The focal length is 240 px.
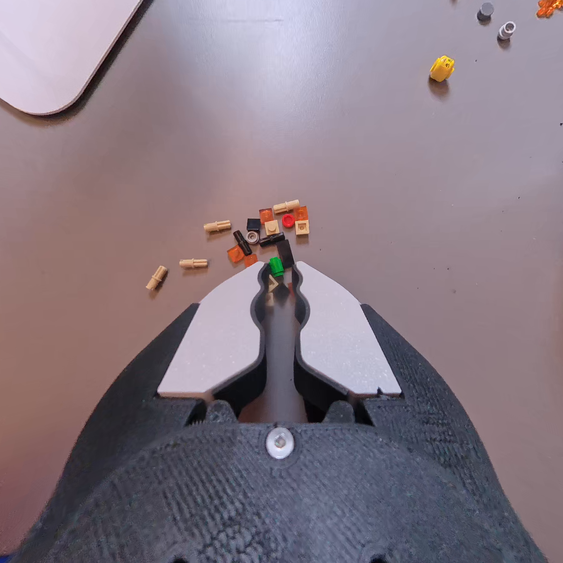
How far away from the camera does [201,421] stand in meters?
0.06

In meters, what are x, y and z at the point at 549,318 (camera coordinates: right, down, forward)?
(0.165, 0.023, 0.146)

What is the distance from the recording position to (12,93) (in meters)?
0.14

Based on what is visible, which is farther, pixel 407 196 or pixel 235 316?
pixel 407 196

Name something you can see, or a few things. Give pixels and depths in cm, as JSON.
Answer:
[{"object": "green stud", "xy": [276, 266], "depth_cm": 14.1}]

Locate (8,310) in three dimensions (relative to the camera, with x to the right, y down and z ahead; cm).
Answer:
(-17.2, 1.8, 14.8)

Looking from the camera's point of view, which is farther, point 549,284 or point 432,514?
point 549,284

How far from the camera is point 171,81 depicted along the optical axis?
0.15 meters

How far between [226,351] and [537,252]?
193 mm

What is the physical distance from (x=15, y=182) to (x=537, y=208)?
323mm

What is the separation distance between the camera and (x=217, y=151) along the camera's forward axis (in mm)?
147

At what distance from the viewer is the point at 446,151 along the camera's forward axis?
145 millimetres

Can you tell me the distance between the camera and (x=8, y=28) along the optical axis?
142 millimetres

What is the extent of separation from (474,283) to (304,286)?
0.382ft

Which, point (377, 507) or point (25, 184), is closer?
point (377, 507)

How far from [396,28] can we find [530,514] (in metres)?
0.31

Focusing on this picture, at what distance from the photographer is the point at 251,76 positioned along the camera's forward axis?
14.6 centimetres

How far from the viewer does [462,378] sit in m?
0.15
